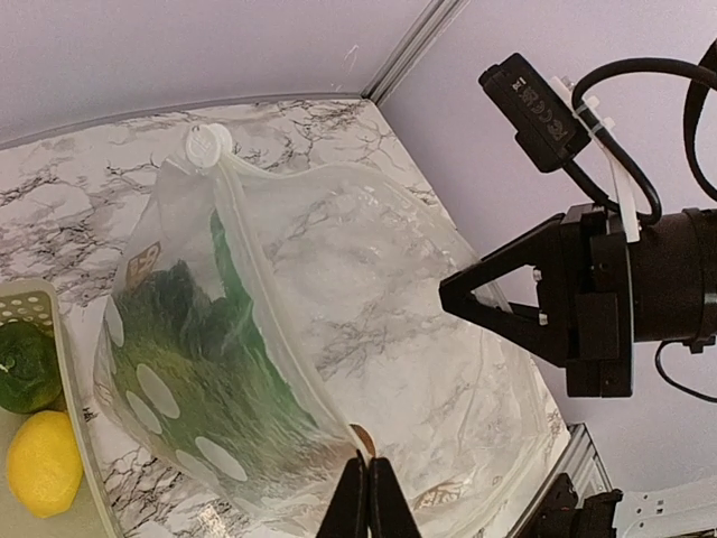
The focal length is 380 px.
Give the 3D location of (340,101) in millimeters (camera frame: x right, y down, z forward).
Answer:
(-43, -296, 595)

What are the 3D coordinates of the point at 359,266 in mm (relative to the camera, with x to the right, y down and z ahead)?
(-8, -13, 466)

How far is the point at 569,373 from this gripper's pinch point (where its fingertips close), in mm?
92

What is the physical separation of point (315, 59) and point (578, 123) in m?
0.506

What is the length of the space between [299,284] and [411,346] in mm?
156

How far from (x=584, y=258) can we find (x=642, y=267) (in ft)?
0.082

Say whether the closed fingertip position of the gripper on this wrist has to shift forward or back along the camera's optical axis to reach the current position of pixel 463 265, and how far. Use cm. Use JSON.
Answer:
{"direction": "forward", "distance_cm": 10.4}

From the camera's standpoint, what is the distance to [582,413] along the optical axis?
57.3cm

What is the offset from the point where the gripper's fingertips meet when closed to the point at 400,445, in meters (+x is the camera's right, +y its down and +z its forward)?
(0.038, 0.134, 0.296)

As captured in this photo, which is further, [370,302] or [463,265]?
[370,302]

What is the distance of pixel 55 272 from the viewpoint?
0.913 ft

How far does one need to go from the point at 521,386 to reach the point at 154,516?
506mm

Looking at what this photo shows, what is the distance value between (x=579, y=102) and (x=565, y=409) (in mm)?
636

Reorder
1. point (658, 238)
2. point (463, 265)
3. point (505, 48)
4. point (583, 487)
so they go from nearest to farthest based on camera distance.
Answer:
point (658, 238) < point (463, 265) < point (505, 48) < point (583, 487)

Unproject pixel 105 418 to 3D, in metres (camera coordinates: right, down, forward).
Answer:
(-0.223, 0.122, 0.257)

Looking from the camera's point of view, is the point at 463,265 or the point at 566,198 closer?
the point at 463,265

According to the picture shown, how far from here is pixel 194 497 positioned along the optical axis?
267 millimetres

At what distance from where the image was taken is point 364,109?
621 millimetres

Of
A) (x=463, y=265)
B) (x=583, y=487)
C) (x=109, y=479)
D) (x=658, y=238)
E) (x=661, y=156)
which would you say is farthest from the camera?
(x=583, y=487)

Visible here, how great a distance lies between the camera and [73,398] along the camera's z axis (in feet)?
0.648

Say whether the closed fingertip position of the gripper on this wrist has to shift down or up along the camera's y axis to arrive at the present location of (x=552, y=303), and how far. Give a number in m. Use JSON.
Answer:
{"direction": "up", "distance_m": 0.042}

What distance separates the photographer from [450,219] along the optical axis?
0.643 metres

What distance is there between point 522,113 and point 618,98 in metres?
0.403

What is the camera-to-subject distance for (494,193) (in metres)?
0.575

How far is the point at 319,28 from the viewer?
0.458 metres

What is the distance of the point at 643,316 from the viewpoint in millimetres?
122

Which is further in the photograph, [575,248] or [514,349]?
[514,349]
